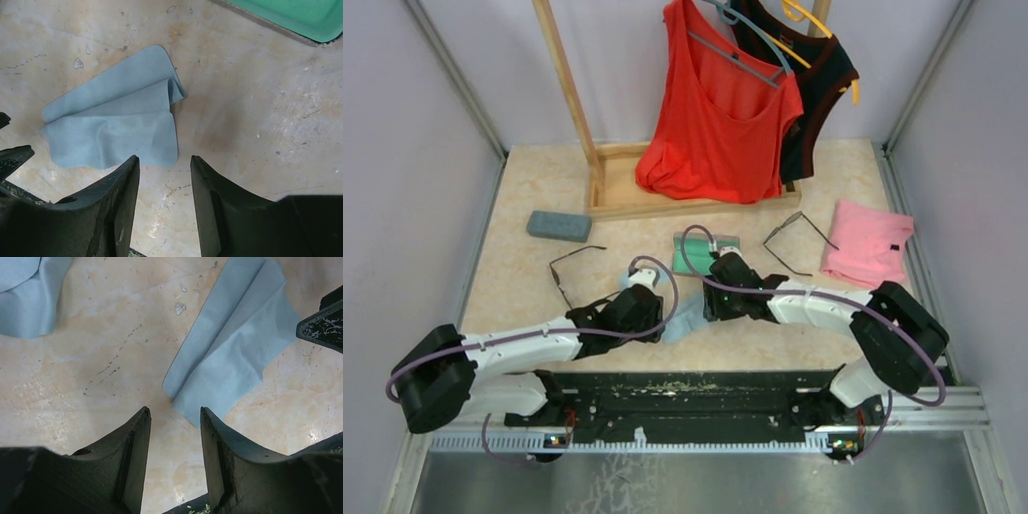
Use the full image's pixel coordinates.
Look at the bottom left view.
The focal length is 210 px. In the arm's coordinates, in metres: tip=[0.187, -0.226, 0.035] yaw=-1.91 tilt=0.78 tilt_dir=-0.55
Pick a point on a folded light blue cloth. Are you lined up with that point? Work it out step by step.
Folded light blue cloth: at (230, 348)
Spot straight below the gripper: (169, 405)
Error right in the picture ≈ 0.049 m
Error up in the picture ≈ 0.047 m
Picture right, in the arm's axes = (cos(yaw), sin(yaw)) = (cos(-1.91), sin(-1.91)) = (-0.333, -0.943)
Picture up, in the arm's axes = (-sin(yaw), cos(yaw)) = (0.943, -0.333)
Move = error right * picture right + error up * picture up = 0.049 * (-0.333, -0.943) + 0.047 * (0.943, -0.333) = (0.028, -0.062) m
Target = tip + move = (0.187, -0.226) + (0.028, -0.062) = (0.215, -0.288) m
Distance to move = sqrt(0.028^2 + (-0.062)^2) = 0.068 m
Lined up (within 0.02 m)? 0.068 >= 0.02, so no
